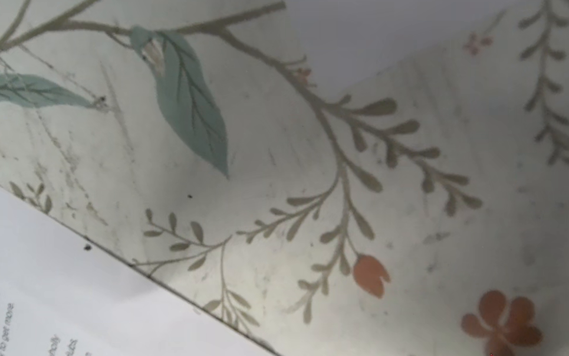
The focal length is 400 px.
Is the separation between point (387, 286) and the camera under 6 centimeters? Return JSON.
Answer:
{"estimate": false}
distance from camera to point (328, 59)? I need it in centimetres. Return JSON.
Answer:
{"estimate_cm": 9.0}
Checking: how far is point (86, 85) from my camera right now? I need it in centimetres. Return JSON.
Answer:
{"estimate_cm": 10.7}
